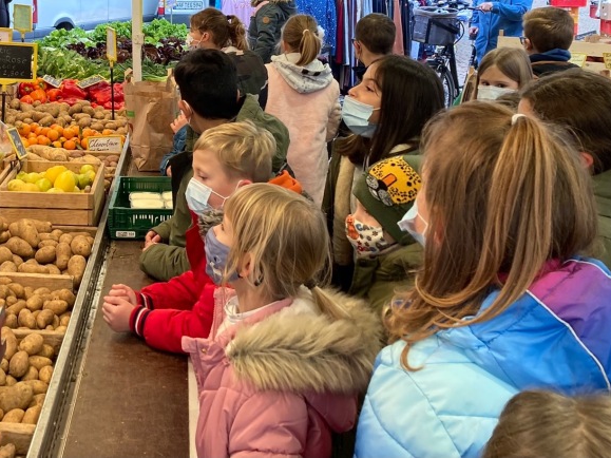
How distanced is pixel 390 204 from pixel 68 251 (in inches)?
65.8

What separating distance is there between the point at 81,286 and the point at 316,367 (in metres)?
1.67

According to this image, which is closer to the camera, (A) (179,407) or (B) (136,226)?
(A) (179,407)

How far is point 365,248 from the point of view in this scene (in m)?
2.35

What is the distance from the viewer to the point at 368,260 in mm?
2340

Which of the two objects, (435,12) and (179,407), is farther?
(435,12)

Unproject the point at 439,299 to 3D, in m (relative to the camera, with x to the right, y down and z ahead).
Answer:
(0.24, 0.13, 1.54)

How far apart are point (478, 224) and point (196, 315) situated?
47.2 inches

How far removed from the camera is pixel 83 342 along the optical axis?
275 cm

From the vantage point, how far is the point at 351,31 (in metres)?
10.3

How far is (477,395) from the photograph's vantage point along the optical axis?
1382 mm

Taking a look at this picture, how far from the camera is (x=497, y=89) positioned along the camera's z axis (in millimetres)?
4343

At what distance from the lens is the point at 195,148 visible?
2.76m

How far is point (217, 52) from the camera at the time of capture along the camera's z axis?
355cm

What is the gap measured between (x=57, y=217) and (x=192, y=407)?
5.89ft

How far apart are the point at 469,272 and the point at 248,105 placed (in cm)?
215

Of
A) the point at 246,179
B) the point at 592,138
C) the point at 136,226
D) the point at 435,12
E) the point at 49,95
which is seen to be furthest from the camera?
the point at 435,12

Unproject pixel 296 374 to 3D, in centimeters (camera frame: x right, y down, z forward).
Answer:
(-2, 29, 169)

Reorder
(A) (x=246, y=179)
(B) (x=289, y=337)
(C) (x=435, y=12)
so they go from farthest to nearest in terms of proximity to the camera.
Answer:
(C) (x=435, y=12) > (A) (x=246, y=179) > (B) (x=289, y=337)

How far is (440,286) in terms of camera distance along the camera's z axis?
156 centimetres

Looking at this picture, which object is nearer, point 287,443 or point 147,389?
point 287,443

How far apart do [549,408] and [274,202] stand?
0.98m

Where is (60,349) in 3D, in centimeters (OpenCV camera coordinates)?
(-78, 38, 264)
